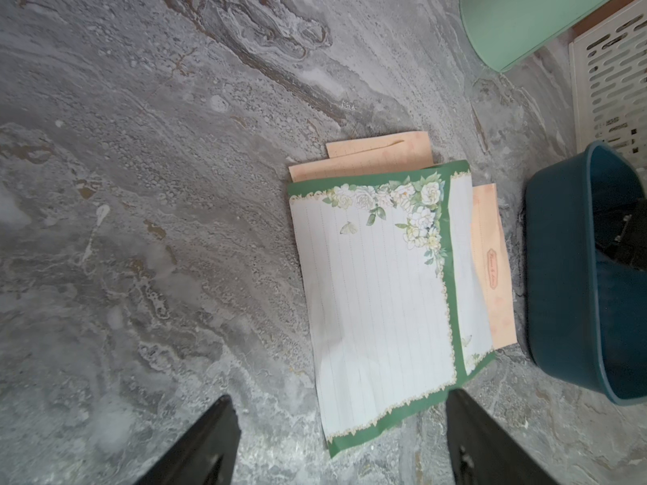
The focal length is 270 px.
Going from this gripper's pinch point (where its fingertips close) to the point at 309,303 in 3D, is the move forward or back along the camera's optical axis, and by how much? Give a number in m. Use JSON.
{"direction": "forward", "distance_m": 0.088}

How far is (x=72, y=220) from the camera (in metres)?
0.141

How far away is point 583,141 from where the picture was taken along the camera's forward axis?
0.371 m

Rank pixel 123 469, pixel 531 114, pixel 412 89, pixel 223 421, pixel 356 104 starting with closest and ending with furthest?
1. pixel 223 421
2. pixel 123 469
3. pixel 356 104
4. pixel 412 89
5. pixel 531 114

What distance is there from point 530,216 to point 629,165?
130 mm

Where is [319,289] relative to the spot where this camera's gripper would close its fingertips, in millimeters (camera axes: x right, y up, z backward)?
(-9, 23, -86)

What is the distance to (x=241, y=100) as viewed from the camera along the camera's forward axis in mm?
182

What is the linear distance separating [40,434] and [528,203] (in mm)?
416

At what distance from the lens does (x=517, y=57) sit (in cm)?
29.0

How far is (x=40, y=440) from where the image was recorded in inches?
5.00

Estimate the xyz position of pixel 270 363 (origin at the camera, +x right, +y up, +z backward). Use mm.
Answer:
(-32, -70, -169)

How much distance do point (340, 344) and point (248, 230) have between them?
91 mm

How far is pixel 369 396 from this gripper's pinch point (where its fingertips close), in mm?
103

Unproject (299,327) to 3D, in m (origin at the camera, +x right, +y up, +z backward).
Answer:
(-0.015, -0.052, -0.179)

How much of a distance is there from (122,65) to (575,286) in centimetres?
37.7

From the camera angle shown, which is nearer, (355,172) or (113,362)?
(113,362)

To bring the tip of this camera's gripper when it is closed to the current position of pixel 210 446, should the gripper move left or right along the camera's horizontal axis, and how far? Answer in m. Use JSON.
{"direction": "left", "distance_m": 0.037}

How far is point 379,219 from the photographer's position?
0.192 metres

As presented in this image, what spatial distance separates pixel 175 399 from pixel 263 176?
0.129 meters

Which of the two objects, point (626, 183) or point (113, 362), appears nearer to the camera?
point (113, 362)

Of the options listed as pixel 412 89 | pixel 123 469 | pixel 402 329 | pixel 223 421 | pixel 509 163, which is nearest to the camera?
pixel 223 421

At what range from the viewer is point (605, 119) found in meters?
0.354

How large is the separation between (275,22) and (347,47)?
0.059 metres

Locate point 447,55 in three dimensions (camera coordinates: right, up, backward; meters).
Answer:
(0.129, 0.181, -0.276)

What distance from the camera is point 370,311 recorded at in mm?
186

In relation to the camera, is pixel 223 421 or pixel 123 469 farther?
pixel 123 469

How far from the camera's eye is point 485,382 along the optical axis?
9.58 inches
